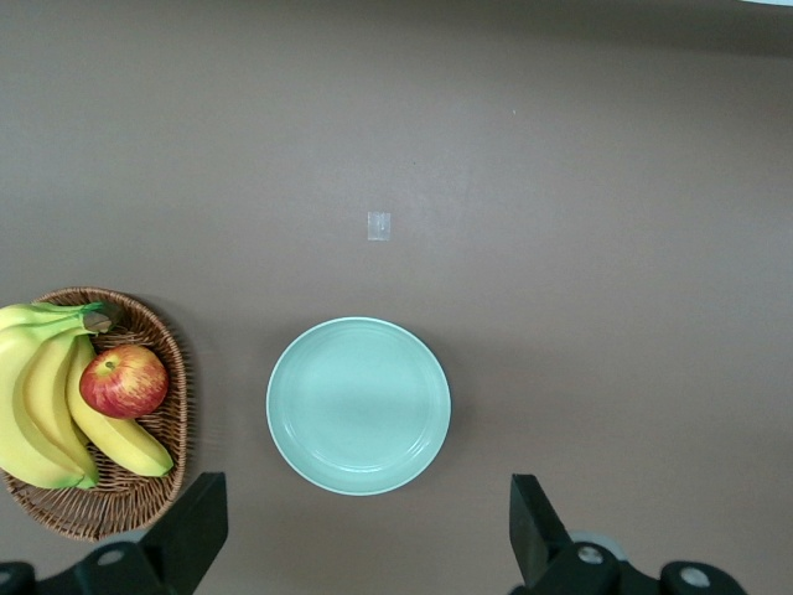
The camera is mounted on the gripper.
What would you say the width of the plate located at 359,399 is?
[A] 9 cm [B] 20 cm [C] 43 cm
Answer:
[B]
